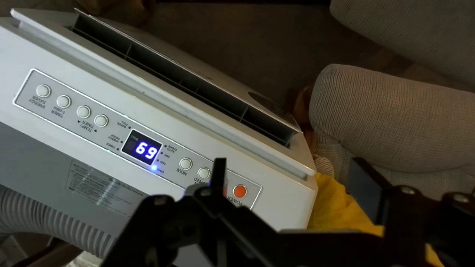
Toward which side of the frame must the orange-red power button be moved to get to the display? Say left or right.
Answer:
left
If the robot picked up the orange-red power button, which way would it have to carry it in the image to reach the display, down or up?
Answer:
up
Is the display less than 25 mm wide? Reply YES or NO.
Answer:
NO
